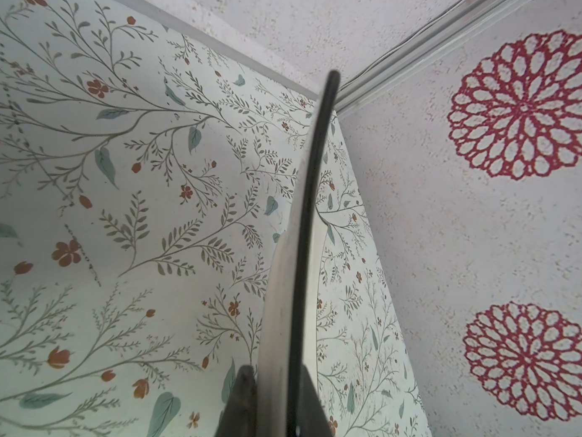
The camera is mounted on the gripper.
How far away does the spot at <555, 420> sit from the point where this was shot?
18.2 inches

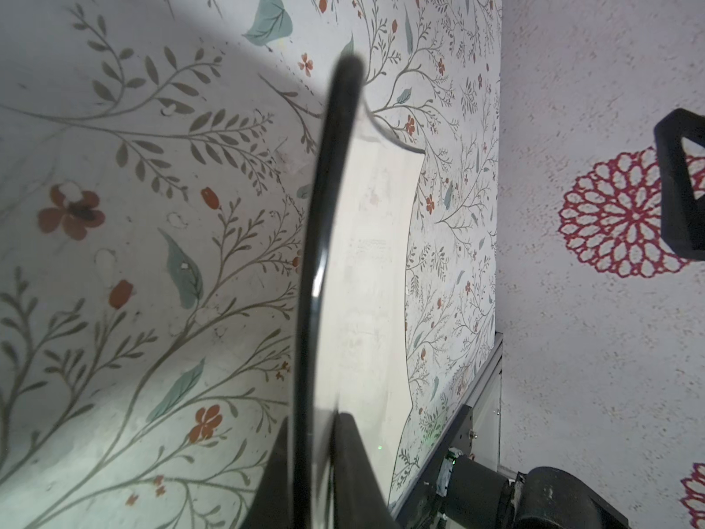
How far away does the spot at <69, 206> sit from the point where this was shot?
3.4 inches

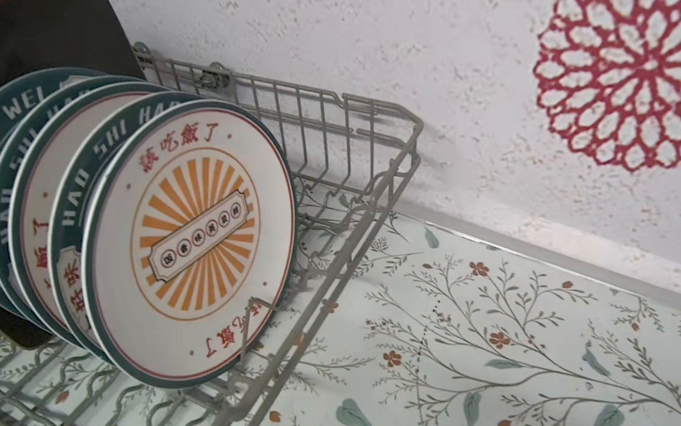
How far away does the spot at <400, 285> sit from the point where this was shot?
15.3 inches

